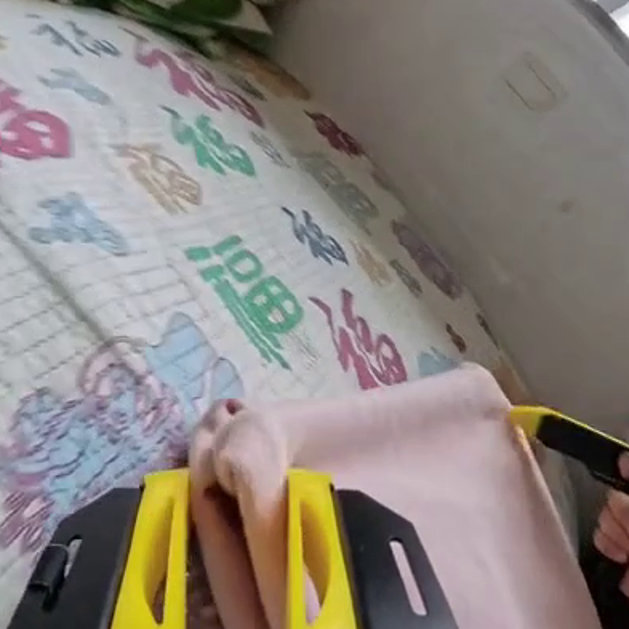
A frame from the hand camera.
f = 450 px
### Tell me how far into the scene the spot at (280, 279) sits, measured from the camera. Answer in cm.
around 46.7 cm

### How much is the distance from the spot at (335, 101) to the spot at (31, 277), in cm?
around 97.6 cm

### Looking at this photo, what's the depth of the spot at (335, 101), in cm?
around 106.6 cm

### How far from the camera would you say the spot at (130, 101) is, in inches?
around 19.8 in

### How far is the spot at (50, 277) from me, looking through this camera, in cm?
around 26.0 cm

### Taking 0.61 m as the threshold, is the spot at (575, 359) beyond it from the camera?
yes

